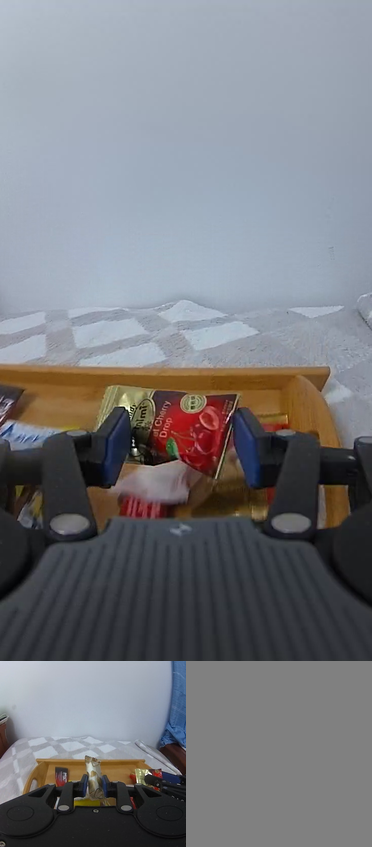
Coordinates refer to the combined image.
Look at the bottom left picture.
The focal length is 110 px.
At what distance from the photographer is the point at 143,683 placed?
0.418 metres

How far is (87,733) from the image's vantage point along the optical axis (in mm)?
572

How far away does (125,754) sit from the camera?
17.58 inches

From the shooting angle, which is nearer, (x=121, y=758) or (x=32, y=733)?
(x=121, y=758)

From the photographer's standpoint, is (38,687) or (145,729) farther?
(145,729)

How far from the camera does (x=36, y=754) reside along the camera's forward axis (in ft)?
1.233

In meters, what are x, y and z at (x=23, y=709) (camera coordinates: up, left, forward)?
(0.232, 0.365, 0.437)

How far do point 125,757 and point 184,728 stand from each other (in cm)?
49.4

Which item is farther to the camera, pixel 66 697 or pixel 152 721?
pixel 152 721

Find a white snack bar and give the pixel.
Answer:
(93, 775)

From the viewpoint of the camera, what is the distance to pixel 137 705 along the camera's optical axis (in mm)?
496

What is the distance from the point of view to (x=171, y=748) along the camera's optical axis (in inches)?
20.24

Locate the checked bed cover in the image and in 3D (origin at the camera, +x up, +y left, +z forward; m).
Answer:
(24, 752), at (0.005, 0.283, 0.379)

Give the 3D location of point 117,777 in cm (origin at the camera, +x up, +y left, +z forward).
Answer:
(-7.0, -7.2, 30.7)

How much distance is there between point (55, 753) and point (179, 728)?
70.0 centimetres

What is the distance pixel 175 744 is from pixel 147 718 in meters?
0.257

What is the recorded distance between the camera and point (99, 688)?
43.4 cm

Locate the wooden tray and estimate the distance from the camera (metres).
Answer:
(44,767), 0.293 metres

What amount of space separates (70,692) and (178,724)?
2.102 feet

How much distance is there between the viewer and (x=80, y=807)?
6.3 centimetres
